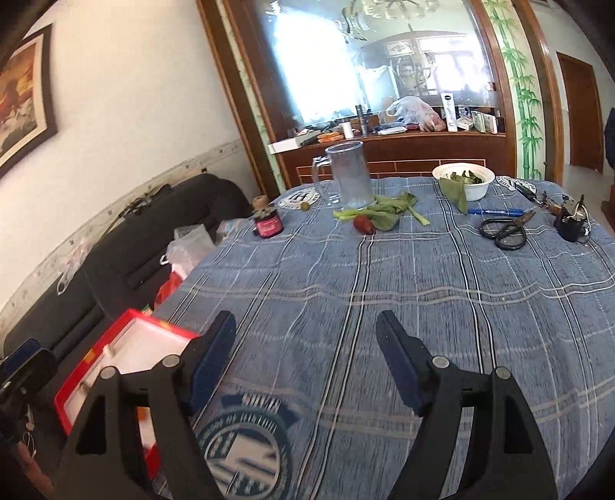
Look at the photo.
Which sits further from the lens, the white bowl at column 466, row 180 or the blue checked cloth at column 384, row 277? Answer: The white bowl
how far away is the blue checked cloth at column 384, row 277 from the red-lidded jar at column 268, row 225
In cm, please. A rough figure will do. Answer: 29 cm
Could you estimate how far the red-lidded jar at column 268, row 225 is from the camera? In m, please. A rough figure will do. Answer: 0.51 m
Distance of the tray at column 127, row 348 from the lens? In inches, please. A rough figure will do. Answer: 12 in
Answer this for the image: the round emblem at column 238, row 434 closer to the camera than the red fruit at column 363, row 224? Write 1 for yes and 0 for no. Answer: 1
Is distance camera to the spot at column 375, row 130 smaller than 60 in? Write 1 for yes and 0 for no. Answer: 1
